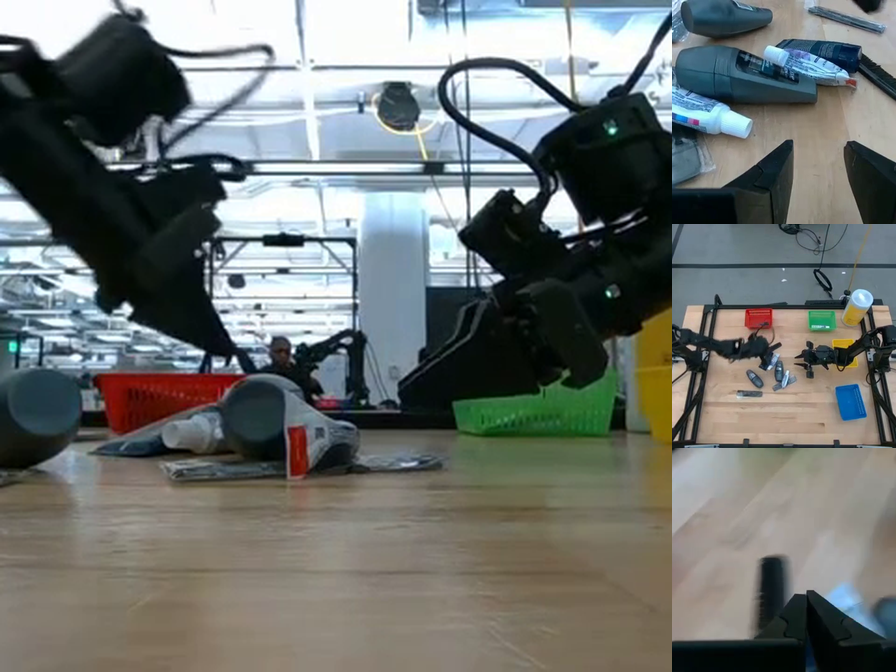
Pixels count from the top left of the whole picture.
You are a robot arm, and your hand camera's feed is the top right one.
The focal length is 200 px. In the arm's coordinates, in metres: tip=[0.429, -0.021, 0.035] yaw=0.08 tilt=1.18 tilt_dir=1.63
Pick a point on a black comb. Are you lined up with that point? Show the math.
Black comb: at (891, 81)
Spot straight below the gripper: (812, 183)
Gap right in the image ≈ 0.087 m
Gap up in the image ≈ 0.112 m
Image right, in the arm's axes = (cos(yaw), sin(yaw)) = (cos(0.08), sin(0.08)) = (0.997, 0.080)
Image up, in the arm's axes = (-sin(yaw), cos(yaw)) = (-0.080, 0.997)
Move = gap right · image right + gap up · image up = 0.087 · (0.997, 0.080) + 0.112 · (-0.080, 0.997) = (0.078, 0.119) m
New position = tip + move = (0.429, -0.021) + (0.078, 0.119) = (0.507, 0.098) m
Distance to move = √(0.078² + 0.119²) = 0.142 m
Lined up (within 0.02 m)? 0.142 ≥ 0.02, so no
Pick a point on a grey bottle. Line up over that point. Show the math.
Grey bottle: at (744, 81)
Spot straight below the gripper: (812, 183)
Gap right in the image ≈ -0.051 m
Gap up in the image ≈ 0.059 m
Image right, in the arm's axes = (cos(yaw), sin(yaw)) = (cos(0.08), sin(0.08)) = (0.997, 0.080)
Image up, in the arm's axes = (-sin(yaw), cos(yaw)) = (-0.080, 0.997)
Move = gap right · image right + gap up · image up = -0.051 · (0.997, 0.080) + 0.059 · (-0.080, 0.997) = (-0.056, 0.055) m
New position = tip + move = (0.429, -0.021) + (-0.056, 0.055) = (0.373, 0.034) m
Distance to move = √((-0.056)² + 0.055²) = 0.078 m
Already lined up (within 0.02 m)? 0.078 ≥ 0.02, so no
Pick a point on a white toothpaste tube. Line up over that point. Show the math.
White toothpaste tube: at (686, 102)
Spot straight below the gripper: (812, 183)
Gap right in the image ≈ -0.093 m
Gap up in the image ≈ 0.045 m
Image right, in the arm's axes = (cos(yaw), sin(yaw)) = (cos(0.08), sin(0.08)) = (0.997, 0.080)
Image up, in the arm's axes = (-sin(yaw), cos(yaw)) = (-0.080, 0.997)
Move = gap right · image right + gap up · image up = -0.093 · (0.997, 0.080) + 0.045 · (-0.080, 0.997) = (-0.096, 0.037) m
New position = tip + move = (0.429, -0.021) + (-0.096, 0.037) = (0.333, 0.016) m
Distance to move = √((-0.096)² + 0.037²) = 0.103 m
Already lined up (within 0.02 m)? 0.103 ≥ 0.02, so no
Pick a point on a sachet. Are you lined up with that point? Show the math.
Sachet: at (672, 149)
Spot straight below the gripper: (812, 183)
Gap right in the image ≈ -0.096 m
Gap up in the image ≈ 0.017 m
Image right, in the arm's axes = (cos(yaw), sin(yaw)) = (cos(0.08), sin(0.08)) = (0.997, 0.080)
Image up, in the arm's axes = (-sin(yaw), cos(yaw)) = (-0.080, 0.997)
Move = gap right · image right + gap up · image up = -0.096 · (0.997, 0.080) + 0.017 · (-0.080, 0.997) = (-0.097, 0.009) m
New position = tip + move = (0.429, -0.021) + (-0.097, 0.009) = (0.332, -0.012) m
Distance to move = √((-0.097)² + 0.009²) = 0.097 m
Lined up (within 0.02 m)? 0.097 ≥ 0.02, so no
